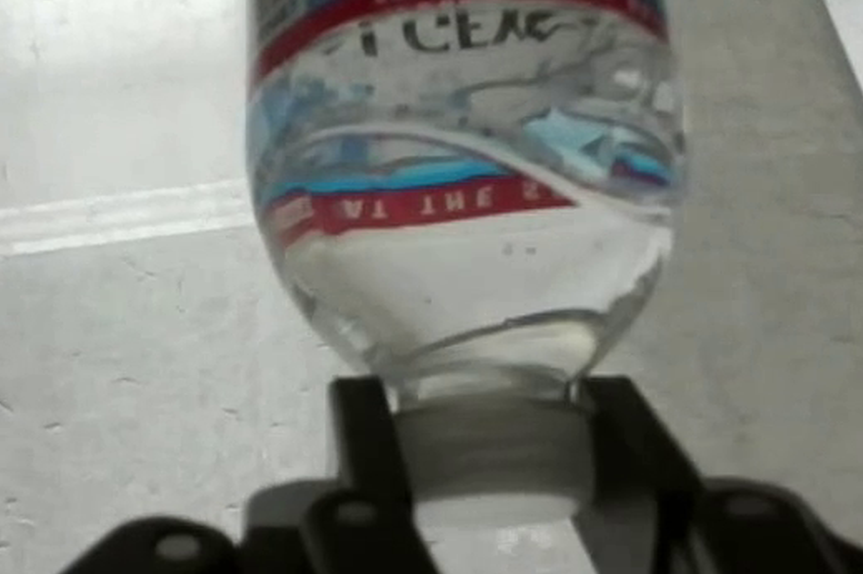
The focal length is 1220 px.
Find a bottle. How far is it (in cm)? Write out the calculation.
Position in the image: (468, 146)
Opposite edges: (250, 117), (680, 104)
Apparent size = √((680 - 250)² + (117 - 104)²) = 430 px
Physical size ≈ 5.7 cm
Depth = focal length · physical size / apparent size = 1220 · 5.7 / 430 = 16.2 cm
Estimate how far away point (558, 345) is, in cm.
15.8
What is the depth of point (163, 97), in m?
0.303
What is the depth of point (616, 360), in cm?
26.7
